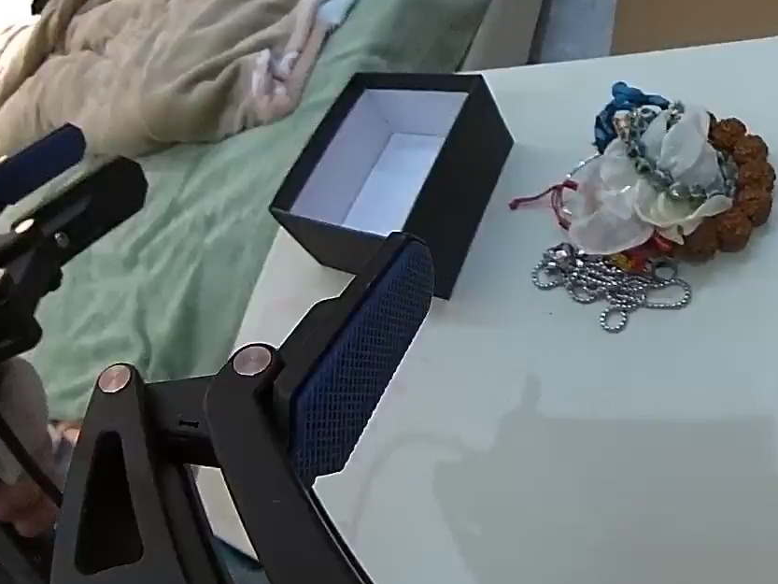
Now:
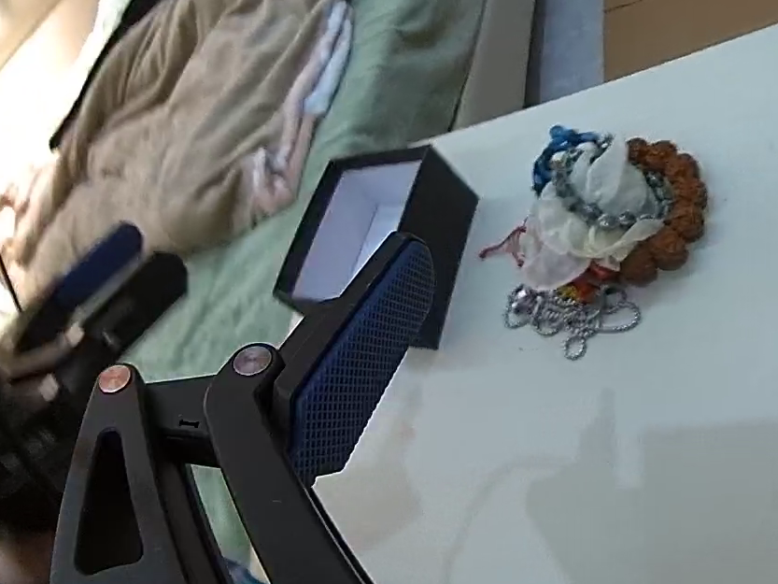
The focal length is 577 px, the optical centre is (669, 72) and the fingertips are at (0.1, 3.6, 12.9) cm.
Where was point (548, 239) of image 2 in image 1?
[609, 200]
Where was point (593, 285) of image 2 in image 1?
[647, 256]
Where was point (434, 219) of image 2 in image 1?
[468, 161]
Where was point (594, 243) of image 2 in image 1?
[662, 211]
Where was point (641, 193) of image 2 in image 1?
[712, 168]
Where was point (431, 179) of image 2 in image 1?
[474, 114]
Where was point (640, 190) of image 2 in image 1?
[712, 164]
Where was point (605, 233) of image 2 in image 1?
[674, 203]
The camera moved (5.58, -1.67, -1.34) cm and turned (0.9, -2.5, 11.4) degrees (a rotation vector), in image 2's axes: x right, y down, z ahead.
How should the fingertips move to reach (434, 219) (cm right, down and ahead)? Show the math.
In image 1: (468, 161)
Lens distortion: too large to triangulate
Estimated depth ~ 30.8 cm
Right of the camera ~ -13.7 cm
Down from the camera ~ 8.5 cm
Offset = (right, down, depth) - fingertips = (-13.7, 8.5, 30.8) - (0.1, 3.6, 12.9) = (-13.8, 4.9, 17.9) cm
Between the fingers? no
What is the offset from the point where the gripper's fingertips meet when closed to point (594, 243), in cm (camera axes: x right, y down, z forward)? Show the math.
In image 1: (662, 211)
Lens distortion: small
Without the rotation = (662, 211) rotated by (-0.9, 2.5, -11.4) degrees = (716, 217)
Shift in x = 716 - 594 = 122 px
Pixels from centre = 716 - 669 = 47 px
Depth = (focal length * move right - pixels from centre * move ahead) / shift = (577 * 5.58 - 47 * (-1.34)) / 122 = (3219.66 - (-62.98)) / 122 = 3282.64 / 122 = 26.9 cm
Right of the camera ~ -3.6 cm
Down from the camera ~ 8.3 cm
Offset = (right, down, depth) - fingertips = (-3.6, 8.3, 26.9) - (0.1, 3.6, 12.9) = (-3.7, 4.7, 14.0) cm
Between the fingers? no
